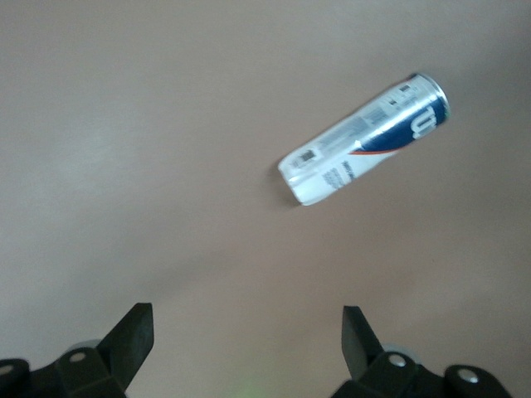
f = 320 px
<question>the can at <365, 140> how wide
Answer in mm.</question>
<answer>About 71mm</answer>
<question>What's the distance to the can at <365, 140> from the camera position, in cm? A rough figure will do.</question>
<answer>About 39cm</answer>
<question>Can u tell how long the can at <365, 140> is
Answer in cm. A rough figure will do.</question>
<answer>About 22cm</answer>
